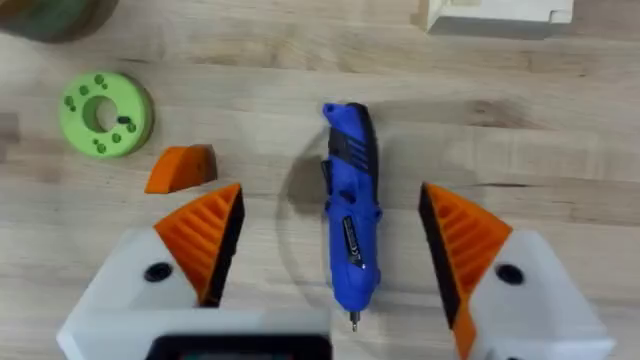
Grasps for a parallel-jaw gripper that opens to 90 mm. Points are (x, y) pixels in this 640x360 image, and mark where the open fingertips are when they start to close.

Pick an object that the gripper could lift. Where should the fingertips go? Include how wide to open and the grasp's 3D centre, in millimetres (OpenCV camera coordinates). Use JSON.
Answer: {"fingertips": [[137, 152], [211, 190]], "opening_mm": 75, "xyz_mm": [-135, -3, 329]}

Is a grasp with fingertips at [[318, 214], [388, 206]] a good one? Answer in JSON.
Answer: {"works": true}

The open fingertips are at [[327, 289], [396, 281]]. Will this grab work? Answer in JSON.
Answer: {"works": false, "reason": "off_balance"}

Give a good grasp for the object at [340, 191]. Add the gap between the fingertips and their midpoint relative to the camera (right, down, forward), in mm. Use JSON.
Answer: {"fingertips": [[314, 206], [390, 202]], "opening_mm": 76, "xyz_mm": [28, 31, 369]}

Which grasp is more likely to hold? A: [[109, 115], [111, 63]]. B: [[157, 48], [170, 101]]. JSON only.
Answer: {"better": "A", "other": "misses"}

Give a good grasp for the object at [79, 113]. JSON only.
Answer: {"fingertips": [[106, 165], [111, 117]]}

